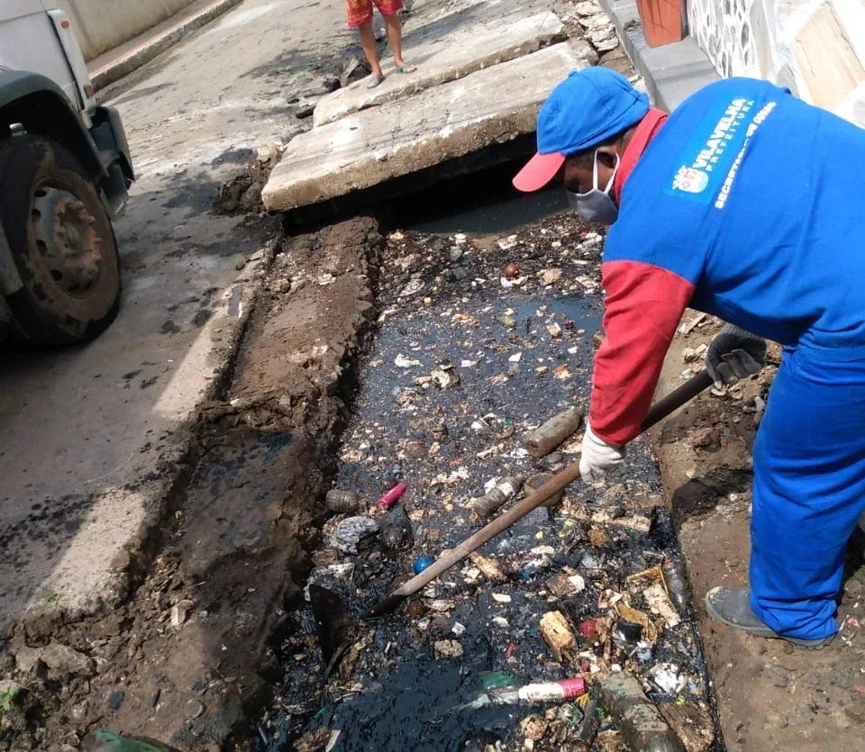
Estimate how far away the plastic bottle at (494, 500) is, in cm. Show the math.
Endpoints: (476, 516), (522, 475)
Real size ≈ 25.4 cm
Apparent size = √((522 − 476)² + (516 − 475)²) = 62 px
Focal length ≈ 740 px
Depth = focal length × real size / apparent size = 740 × 25.4 / 62 = 303.2 cm
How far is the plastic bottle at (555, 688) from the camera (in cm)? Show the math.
Endpoints: (518, 696), (585, 687)
Real size ≈ 21.8 cm
Apparent size = √((585 − 518)² + (696 − 687)²) = 68 px
Depth = focal length × real size / apparent size = 740 × 21.8 / 68 = 237.2 cm
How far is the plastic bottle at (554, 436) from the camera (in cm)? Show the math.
Endpoints: (527, 450), (583, 412)
Real size ≈ 29.8 cm
Apparent size = √((583 − 527)² + (450 − 412)²) = 68 px
Depth = focal length × real size / apparent size = 740 × 29.8 / 68 = 324.3 cm
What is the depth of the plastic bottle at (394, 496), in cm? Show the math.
Endpoints: (378, 507), (407, 484)
Real size ≈ 16.0 cm
Apparent size = √((407 − 378)² + (507 − 484)²) = 37 px
Depth = focal length × real size / apparent size = 740 × 16.0 / 37 = 320.0 cm
